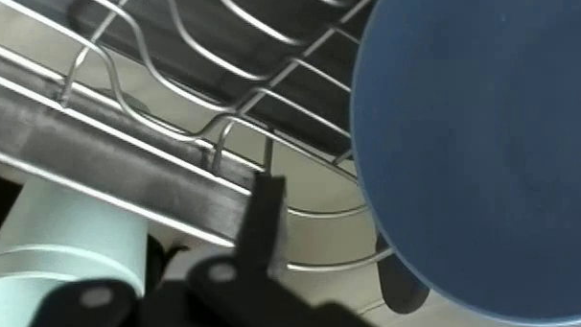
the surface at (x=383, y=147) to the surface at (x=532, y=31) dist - 84 millimetres.
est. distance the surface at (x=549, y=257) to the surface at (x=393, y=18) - 121 millimetres.
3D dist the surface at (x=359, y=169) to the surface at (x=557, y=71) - 97 millimetres.
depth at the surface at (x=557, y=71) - 299 millimetres.
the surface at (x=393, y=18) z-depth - 305 millimetres.
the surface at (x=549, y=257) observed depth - 279 millimetres.
